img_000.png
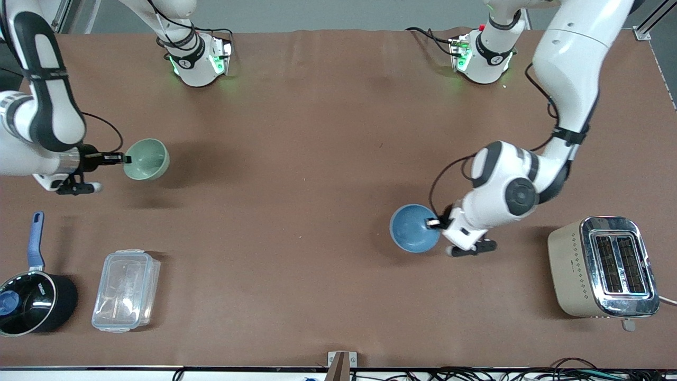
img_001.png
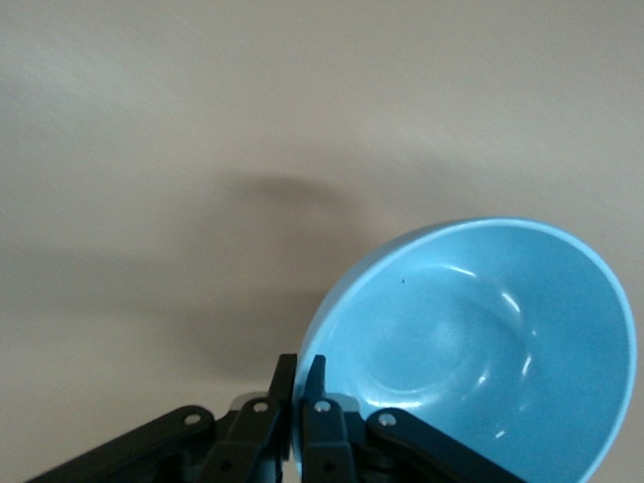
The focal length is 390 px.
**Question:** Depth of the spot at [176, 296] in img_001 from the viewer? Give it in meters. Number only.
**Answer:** 0.233

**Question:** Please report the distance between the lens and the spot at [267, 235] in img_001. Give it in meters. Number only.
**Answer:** 0.234

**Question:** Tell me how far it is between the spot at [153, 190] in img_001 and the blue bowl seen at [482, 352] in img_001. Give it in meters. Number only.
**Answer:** 0.194

